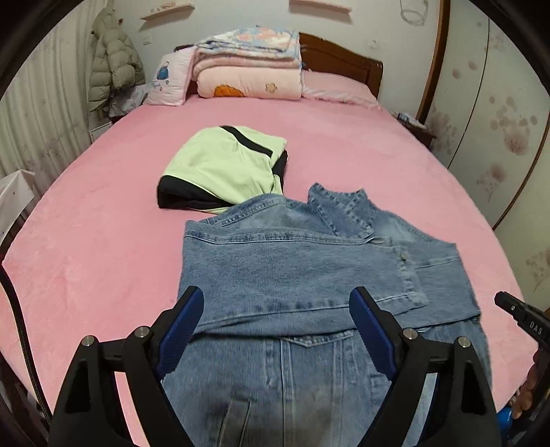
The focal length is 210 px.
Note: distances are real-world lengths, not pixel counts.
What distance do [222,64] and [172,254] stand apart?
1.148 meters

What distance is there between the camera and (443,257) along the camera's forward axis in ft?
1.177

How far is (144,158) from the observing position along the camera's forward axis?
54.2 centimetres

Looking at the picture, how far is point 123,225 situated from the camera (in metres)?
0.358

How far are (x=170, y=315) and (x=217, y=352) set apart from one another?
0.181 metres

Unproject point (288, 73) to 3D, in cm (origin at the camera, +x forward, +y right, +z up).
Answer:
(94.6, 8.3, 90.0)

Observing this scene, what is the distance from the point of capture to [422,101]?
1408 millimetres

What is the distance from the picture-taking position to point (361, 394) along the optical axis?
0.190 meters

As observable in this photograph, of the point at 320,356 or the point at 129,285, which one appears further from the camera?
the point at 129,285

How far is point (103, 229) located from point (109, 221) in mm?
26

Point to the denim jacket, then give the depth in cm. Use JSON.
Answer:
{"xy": [309, 275], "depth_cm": 30.8}

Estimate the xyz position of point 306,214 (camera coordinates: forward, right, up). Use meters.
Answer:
(0.397, 0.061, 0.037)

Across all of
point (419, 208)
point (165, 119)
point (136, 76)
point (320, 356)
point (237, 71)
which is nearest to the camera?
point (320, 356)

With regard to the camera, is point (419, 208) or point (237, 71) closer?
point (419, 208)

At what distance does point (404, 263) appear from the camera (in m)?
0.346

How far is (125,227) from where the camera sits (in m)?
0.355

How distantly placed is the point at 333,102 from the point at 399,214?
1094mm

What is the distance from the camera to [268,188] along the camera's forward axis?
0.399 meters

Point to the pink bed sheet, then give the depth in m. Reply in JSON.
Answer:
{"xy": [103, 240], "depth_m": 0.328}
